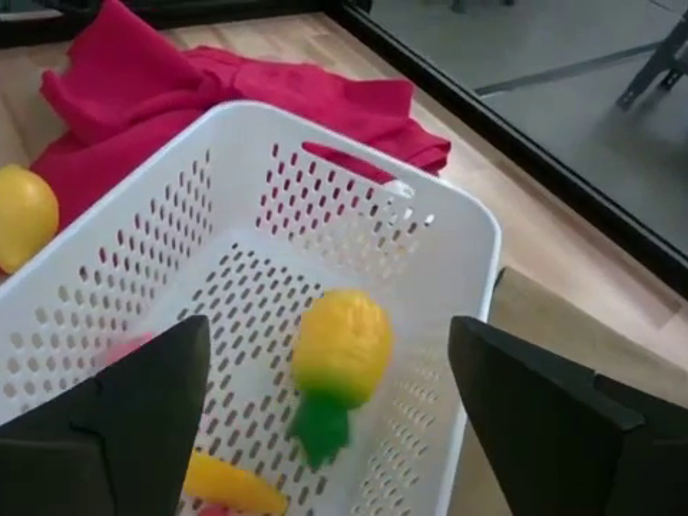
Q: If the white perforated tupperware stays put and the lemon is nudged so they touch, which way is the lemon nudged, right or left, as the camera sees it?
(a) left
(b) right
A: (b) right
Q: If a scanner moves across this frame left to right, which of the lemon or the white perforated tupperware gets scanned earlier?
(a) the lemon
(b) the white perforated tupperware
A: (a) the lemon
